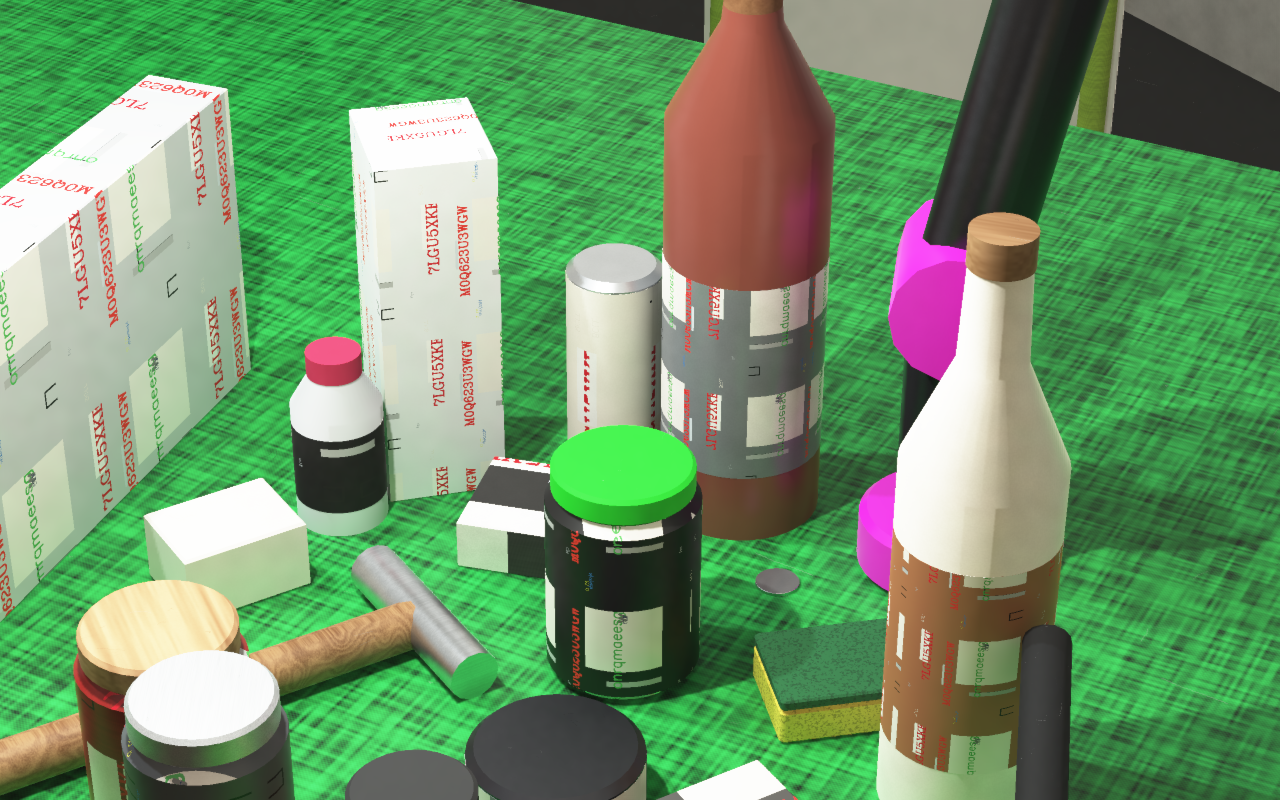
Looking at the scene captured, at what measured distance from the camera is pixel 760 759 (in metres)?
1.285

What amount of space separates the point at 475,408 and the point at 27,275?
0.847 feet

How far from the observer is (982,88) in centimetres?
126.5

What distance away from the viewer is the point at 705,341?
1.385 m

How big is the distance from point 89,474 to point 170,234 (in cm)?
14.1

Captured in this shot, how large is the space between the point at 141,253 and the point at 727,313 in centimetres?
32.5

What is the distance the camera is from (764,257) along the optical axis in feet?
4.442

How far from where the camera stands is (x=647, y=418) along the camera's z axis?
1.461 metres

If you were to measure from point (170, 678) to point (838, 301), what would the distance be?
67.5 centimetres

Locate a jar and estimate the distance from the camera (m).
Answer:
[206, 731], 1.074 m

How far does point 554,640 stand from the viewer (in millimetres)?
1323

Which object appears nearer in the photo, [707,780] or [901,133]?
[707,780]

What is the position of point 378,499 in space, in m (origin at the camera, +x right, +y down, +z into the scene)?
(-0.143, 0.054, 1.448)

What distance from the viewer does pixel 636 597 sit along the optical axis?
4.216ft

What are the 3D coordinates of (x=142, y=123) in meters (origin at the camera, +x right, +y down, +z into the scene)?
(-0.273, -0.152, 1.459)

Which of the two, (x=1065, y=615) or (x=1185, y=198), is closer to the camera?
(x=1065, y=615)

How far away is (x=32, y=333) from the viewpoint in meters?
1.351

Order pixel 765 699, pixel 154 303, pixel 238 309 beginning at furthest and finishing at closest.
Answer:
pixel 238 309
pixel 154 303
pixel 765 699

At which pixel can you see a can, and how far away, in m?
(613, 338), 1.427 m
